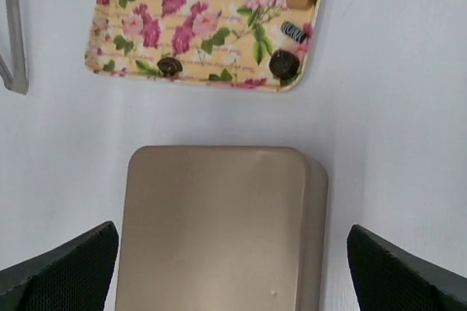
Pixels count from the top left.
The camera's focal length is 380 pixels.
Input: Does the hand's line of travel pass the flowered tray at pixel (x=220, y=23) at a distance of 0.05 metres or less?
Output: no
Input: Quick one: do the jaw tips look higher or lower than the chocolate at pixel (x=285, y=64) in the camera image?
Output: lower
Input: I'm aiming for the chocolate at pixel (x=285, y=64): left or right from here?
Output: right
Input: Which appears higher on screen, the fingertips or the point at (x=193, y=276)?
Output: the fingertips
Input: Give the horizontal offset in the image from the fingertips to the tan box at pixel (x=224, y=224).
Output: 0.01 metres left
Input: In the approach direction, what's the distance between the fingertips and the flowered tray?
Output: 0.32 metres
